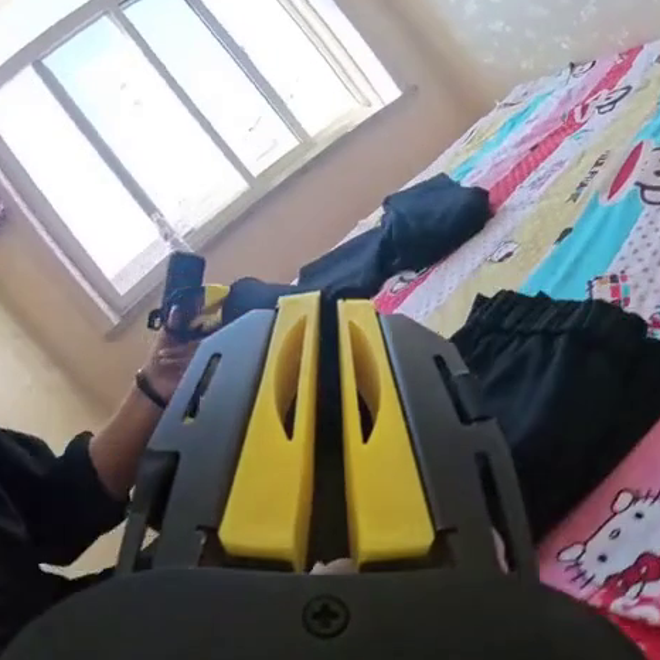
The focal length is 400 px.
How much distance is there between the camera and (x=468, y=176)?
112.3 cm

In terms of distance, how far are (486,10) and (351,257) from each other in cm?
149.2

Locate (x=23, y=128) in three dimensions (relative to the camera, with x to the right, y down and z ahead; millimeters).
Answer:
(-1580, -1019, 1512)

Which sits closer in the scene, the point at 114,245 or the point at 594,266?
the point at 594,266

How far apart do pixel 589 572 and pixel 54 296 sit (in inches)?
80.55

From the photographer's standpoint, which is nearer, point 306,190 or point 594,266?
point 594,266

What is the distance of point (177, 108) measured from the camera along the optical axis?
5.832 ft

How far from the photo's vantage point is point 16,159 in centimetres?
149.3

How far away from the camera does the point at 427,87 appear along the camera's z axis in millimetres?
1925

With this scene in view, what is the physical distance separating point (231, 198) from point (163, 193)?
0.357m

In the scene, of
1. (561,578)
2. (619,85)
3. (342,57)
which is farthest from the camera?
(342,57)

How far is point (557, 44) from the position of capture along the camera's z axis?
4.283ft

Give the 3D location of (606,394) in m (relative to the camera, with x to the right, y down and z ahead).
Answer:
(0.236, 0.057, 0.290)

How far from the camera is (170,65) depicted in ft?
5.666

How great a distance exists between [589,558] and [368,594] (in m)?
0.295

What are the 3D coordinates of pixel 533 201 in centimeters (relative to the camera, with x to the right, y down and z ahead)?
(41.2, -25.5, 71.7)

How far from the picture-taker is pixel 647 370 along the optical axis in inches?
11.87

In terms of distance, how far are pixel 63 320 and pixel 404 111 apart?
2027 mm

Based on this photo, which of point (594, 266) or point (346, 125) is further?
point (346, 125)

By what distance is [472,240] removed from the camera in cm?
77.6

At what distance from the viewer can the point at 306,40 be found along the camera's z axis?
6.340 ft

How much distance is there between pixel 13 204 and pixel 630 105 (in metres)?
2.357

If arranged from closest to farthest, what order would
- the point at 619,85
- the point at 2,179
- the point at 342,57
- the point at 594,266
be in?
the point at 594,266
the point at 619,85
the point at 2,179
the point at 342,57
